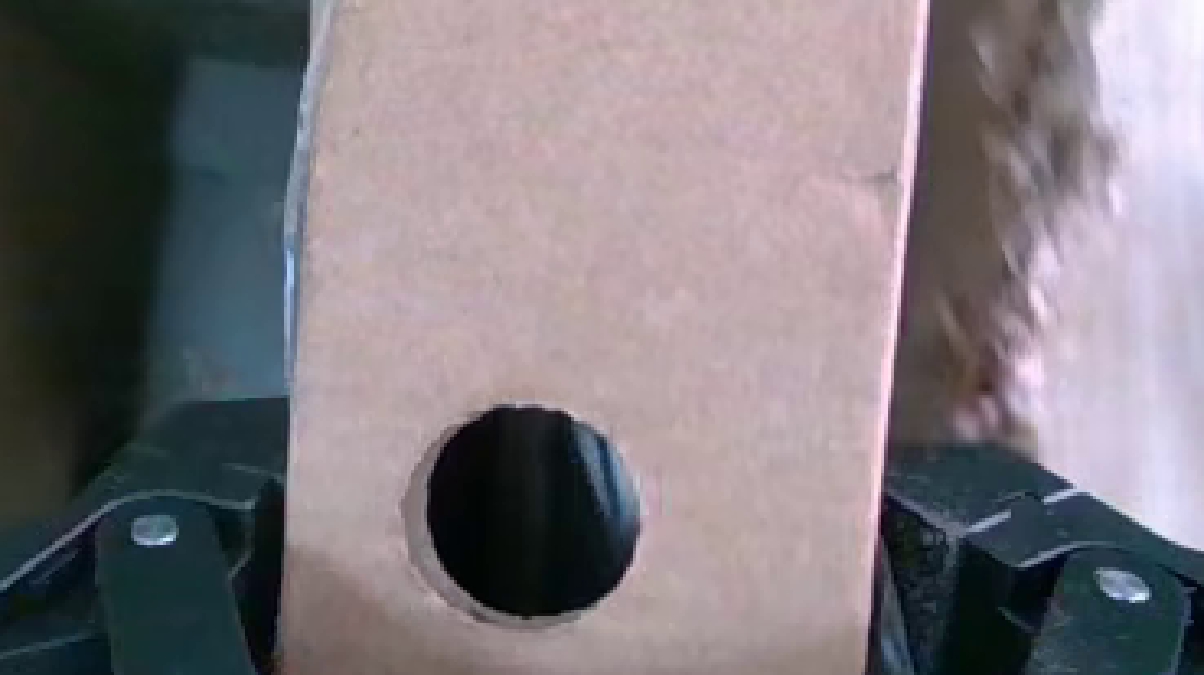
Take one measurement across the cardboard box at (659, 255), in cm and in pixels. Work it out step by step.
Physical size ≈ 4.9 cm
Opposite edges: (303, 226), (898, 276)
Size in the image = √((898 − 303)² + (276 − 226)²) = 597 px
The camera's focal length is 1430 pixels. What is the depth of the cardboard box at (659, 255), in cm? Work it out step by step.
Depth = focal length × physical size ÷ size in the image = 1430 × 4.9 ÷ 597 = 11.7 cm
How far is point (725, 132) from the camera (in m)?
0.117
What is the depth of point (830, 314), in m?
0.117
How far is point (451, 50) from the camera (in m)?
0.118
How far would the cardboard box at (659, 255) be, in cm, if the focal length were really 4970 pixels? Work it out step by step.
Depth = focal length × physical size ÷ size in the image = 4970 × 4.9 ÷ 597 = 40.8 cm
